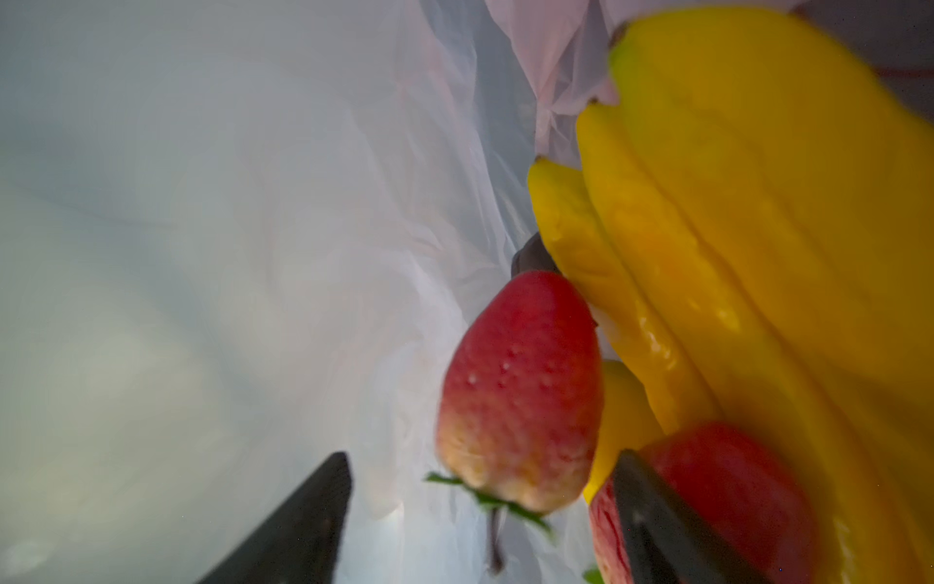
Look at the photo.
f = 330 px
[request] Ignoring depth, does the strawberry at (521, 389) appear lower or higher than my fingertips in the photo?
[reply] In the photo, the strawberry at (521, 389) appears higher than the fingertips.
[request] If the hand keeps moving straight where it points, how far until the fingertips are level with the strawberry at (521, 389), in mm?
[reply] 10mm or so.
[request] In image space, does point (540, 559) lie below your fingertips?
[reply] Yes.
